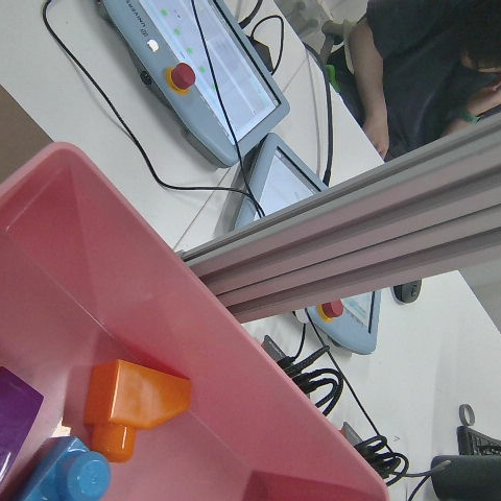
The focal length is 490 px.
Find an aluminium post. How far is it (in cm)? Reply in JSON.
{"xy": [358, 230], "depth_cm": 26.5}
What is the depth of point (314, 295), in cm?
31.3
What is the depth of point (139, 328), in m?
0.329
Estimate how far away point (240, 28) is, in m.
0.733
